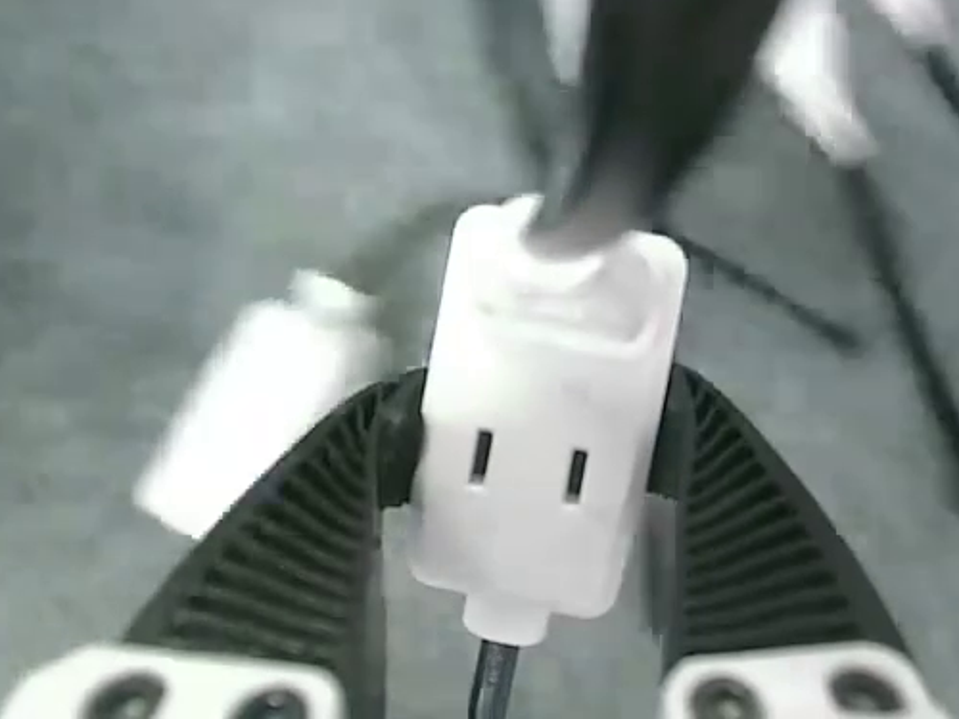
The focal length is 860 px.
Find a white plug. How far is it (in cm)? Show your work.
Pixel: (549, 363)
Opposite edges: (498, 640), (568, 263)
Size in pixels = √((568 − 498)² + (640 − 263)²) = 383 px
True size ≈ 5.7 cm
Distance from the camera = focal length × true size ÷ size in pixels = 860 × 5.7 ÷ 383 = 12.8 cm
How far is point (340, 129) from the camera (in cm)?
18.7
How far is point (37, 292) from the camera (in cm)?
18.8
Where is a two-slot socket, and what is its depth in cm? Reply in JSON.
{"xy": [580, 459], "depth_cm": 11.9}
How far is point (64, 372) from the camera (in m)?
0.191
